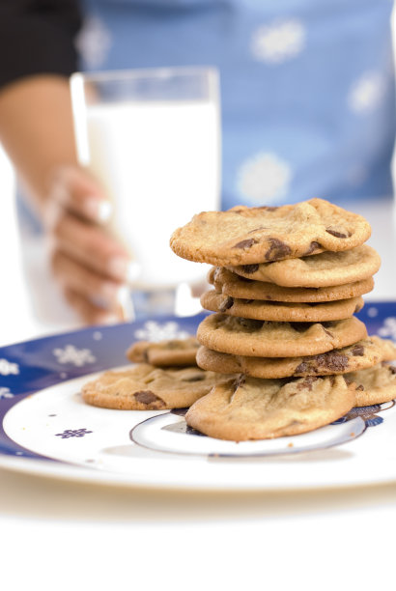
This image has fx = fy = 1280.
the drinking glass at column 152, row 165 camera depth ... 0.682 meters
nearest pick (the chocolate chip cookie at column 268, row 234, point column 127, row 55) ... The chocolate chip cookie at column 268, row 234
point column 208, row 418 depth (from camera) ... 0.460 meters
